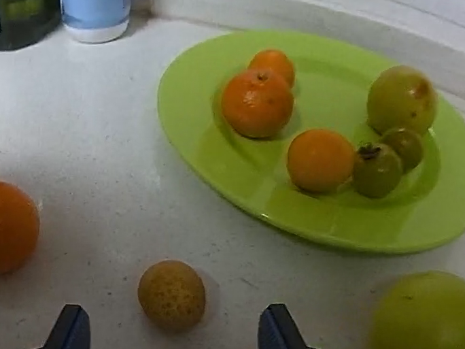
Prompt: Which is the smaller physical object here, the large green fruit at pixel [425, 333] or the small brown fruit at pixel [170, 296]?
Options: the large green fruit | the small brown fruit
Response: the small brown fruit

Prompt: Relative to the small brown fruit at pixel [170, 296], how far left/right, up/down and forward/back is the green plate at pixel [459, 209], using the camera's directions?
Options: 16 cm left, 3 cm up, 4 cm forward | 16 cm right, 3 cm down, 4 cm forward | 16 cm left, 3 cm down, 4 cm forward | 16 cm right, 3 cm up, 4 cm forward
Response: 16 cm right, 3 cm up, 4 cm forward

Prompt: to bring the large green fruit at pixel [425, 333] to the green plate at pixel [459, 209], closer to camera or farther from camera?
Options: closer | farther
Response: farther

